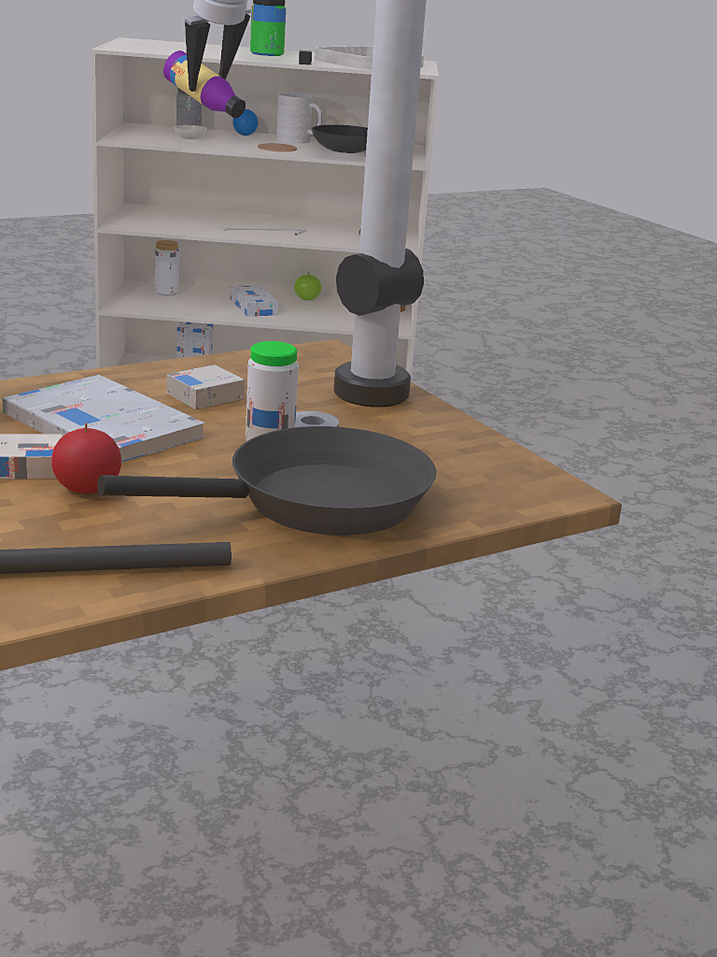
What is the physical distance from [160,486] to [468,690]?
1344mm

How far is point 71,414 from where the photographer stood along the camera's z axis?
5.416 ft

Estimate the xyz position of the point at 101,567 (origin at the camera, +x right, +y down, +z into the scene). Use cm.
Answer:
(-26.3, 9.1, 130.8)

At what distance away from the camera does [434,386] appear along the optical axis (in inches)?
166.84

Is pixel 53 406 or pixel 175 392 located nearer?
pixel 53 406

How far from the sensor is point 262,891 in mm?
2015

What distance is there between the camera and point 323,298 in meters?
3.533

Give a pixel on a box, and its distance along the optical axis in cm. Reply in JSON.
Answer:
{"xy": [204, 387], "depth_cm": 175.0}

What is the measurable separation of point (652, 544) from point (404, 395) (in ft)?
5.277

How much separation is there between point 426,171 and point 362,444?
169.2 cm

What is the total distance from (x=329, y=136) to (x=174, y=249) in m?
0.541

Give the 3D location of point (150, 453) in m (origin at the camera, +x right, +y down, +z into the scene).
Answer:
(-0.261, -0.031, 1.604)

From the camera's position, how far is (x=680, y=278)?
19.004 feet

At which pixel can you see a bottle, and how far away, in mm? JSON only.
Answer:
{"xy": [206, 86], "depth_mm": 1923}

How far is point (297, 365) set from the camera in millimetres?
1612

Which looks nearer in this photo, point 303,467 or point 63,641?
point 63,641

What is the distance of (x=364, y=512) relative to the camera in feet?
4.608

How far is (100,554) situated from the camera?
4.281 feet

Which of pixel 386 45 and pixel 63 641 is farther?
pixel 386 45
